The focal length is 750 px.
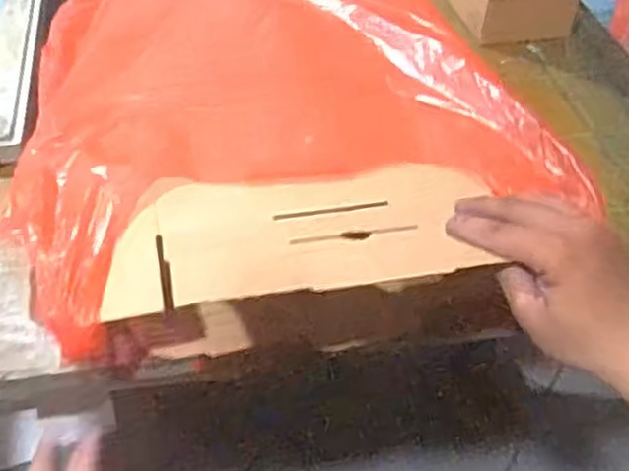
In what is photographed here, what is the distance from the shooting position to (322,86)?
2.089 feet

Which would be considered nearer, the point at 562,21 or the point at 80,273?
the point at 80,273

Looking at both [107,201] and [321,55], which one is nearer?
[107,201]

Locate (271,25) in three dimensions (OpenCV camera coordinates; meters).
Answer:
(-0.040, -0.198, 0.687)

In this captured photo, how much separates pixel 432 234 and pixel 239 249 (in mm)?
122

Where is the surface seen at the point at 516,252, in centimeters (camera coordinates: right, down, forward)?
(10.8, 0.9, 40.5)

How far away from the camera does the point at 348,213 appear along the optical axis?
49.7 centimetres

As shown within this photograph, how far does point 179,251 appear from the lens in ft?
1.551

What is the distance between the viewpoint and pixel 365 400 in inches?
55.20

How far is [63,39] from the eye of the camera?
0.670 meters

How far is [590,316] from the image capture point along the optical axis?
38.1cm

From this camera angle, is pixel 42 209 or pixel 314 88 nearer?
pixel 42 209

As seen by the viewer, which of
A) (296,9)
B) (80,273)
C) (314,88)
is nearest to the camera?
(80,273)

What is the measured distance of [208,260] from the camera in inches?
18.43

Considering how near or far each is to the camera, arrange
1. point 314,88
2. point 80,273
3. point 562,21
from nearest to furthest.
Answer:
point 80,273
point 314,88
point 562,21

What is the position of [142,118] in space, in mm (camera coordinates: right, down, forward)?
(-135, -92, 578)

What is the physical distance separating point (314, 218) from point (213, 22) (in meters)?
0.284

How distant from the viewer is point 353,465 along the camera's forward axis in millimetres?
1367

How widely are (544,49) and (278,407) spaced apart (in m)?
0.829

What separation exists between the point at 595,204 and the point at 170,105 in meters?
0.335

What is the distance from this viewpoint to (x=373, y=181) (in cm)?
52.3

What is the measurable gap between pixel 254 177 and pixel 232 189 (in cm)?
2.1

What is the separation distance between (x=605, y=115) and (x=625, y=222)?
0.155 metres
